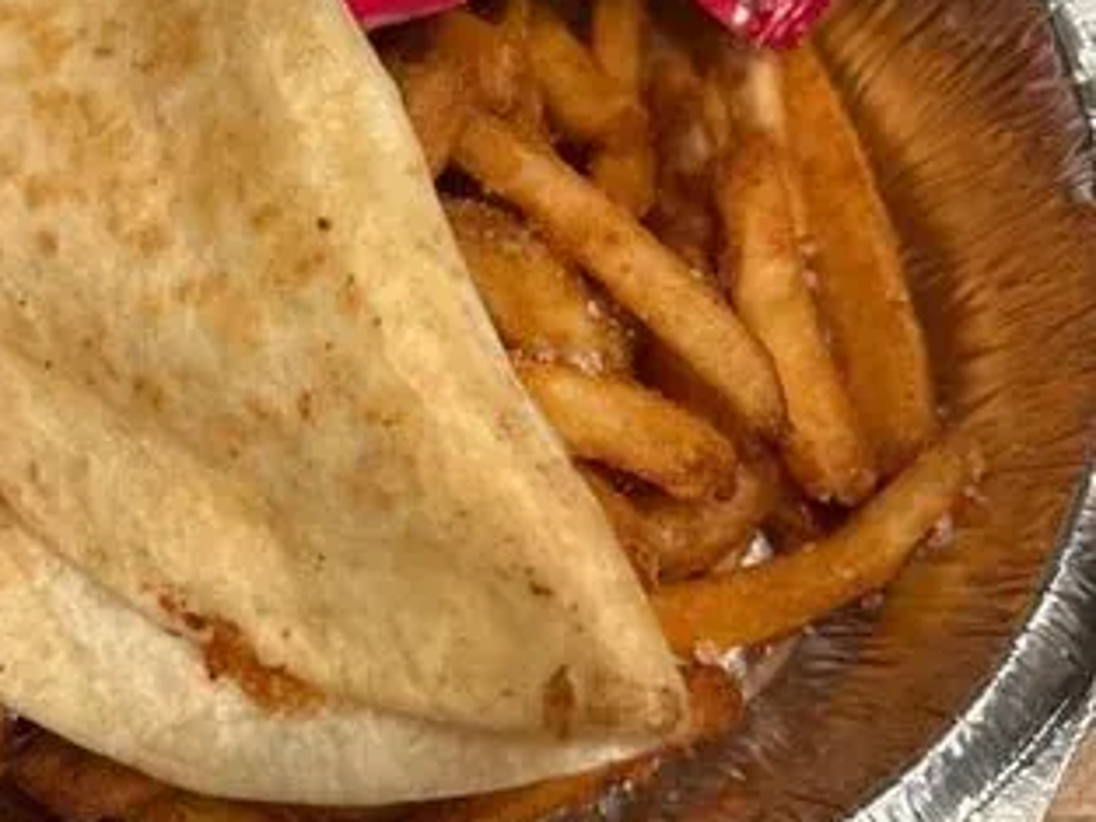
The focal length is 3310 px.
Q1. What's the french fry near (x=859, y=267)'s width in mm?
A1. Maybe 12 millimeters.

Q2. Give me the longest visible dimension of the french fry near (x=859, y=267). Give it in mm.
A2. I'd guess 62 millimeters.

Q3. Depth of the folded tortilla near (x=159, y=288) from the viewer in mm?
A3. It's about 423 millimeters away.

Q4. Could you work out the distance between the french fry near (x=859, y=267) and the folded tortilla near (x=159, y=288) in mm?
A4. approx 114 millimeters

